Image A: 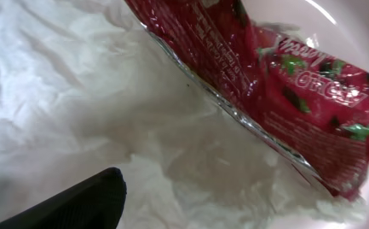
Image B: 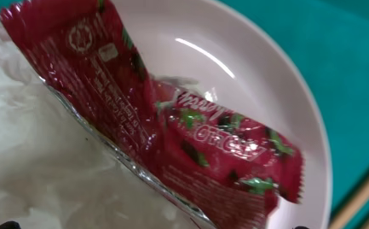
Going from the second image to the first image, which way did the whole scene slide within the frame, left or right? Right
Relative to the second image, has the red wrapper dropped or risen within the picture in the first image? Risen
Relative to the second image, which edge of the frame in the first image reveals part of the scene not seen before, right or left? Left
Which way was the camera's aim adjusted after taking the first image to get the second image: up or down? Up
